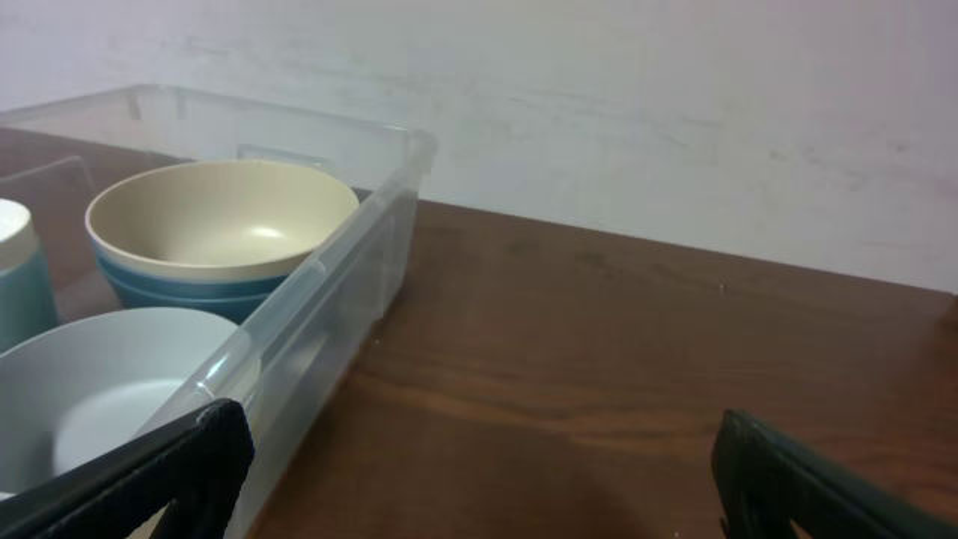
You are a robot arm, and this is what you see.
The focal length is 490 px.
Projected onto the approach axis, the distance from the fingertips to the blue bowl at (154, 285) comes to 16.3cm.
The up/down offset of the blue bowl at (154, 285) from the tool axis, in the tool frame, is 4.7cm down.
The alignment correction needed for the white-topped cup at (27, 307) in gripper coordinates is 24.0cm left and 5.5cm down.
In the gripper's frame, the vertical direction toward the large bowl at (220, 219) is down.
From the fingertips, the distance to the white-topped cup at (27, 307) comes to 28.9cm.
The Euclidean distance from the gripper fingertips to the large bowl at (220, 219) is 36.8cm.
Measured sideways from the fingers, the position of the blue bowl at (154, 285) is 17.6cm left.
